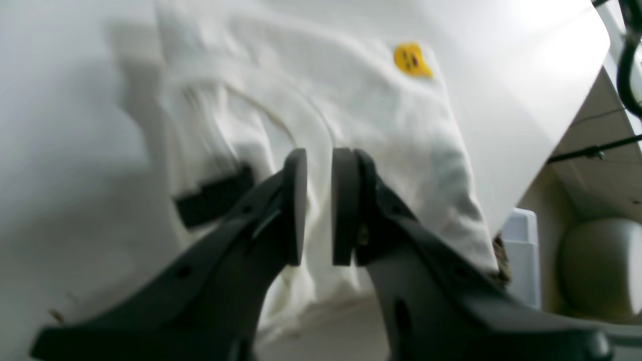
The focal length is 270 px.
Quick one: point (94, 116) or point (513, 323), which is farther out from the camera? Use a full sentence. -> Out of point (513, 323) and point (94, 116), the one further from the camera is point (94, 116).
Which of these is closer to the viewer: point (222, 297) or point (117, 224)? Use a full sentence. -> In this photo, of point (222, 297) and point (117, 224), the one closer to the camera is point (222, 297).
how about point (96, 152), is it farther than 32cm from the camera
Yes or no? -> No
